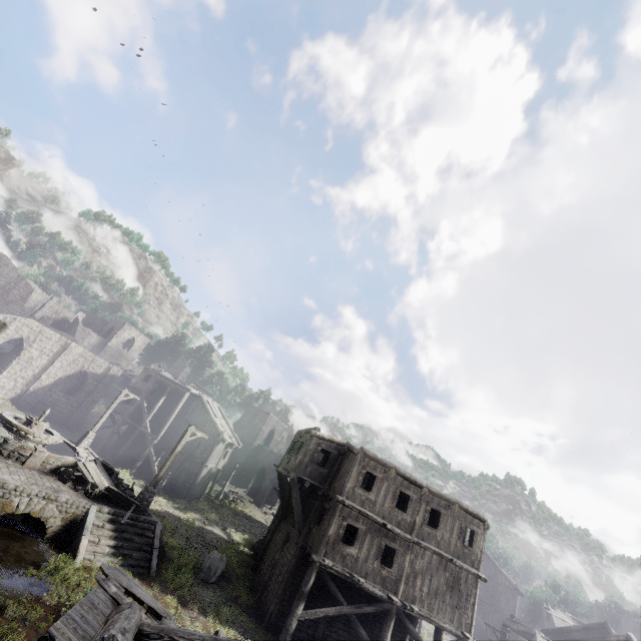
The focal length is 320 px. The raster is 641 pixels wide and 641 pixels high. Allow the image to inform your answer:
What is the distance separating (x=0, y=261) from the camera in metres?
43.9

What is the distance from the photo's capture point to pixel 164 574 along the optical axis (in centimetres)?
1567

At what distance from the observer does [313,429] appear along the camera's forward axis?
20406 mm

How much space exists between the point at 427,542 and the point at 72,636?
57.1ft

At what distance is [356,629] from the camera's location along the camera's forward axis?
15328 mm

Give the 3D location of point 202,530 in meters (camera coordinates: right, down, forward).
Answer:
(-9.41, 16.78, 25.62)

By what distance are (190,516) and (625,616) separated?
70769mm

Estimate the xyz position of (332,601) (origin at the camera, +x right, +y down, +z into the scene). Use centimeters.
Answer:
(61, 1498, 1709)

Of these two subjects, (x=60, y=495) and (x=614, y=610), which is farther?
(x=614, y=610)

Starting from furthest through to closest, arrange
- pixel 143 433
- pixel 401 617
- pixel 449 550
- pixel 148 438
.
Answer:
pixel 143 433, pixel 148 438, pixel 449 550, pixel 401 617

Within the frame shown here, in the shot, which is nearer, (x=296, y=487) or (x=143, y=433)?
(x=296, y=487)

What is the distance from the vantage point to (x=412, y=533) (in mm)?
17594

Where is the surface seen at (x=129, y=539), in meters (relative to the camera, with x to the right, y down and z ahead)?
(-8.95, 10.26, 15.03)

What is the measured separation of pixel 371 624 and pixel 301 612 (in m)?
5.29

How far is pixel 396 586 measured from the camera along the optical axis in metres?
16.4

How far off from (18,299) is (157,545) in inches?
1903

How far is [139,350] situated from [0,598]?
6069 cm

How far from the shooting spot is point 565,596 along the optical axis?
49.2m

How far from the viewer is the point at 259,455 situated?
1820 inches

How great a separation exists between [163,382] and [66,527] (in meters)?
22.9

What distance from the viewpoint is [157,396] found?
37.1 metres

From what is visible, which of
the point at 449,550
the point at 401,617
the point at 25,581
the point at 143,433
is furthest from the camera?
the point at 143,433

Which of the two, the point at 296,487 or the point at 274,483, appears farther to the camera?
the point at 274,483
